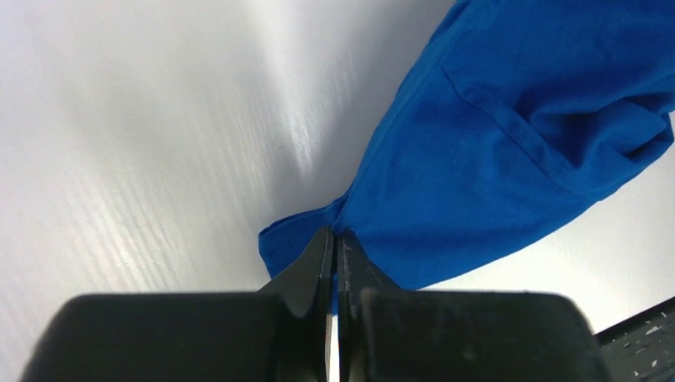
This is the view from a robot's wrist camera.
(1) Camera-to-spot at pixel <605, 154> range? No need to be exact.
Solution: ~188 millimetres
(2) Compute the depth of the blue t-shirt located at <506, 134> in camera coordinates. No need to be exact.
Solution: ~176 millimetres
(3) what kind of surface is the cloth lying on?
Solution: a plain white surface
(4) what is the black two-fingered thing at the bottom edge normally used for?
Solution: it's a gripper, used for grabbing and holding things.
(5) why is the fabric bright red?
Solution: it isn't red, it's blue
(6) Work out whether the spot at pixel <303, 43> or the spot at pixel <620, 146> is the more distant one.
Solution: The spot at pixel <620, 146>
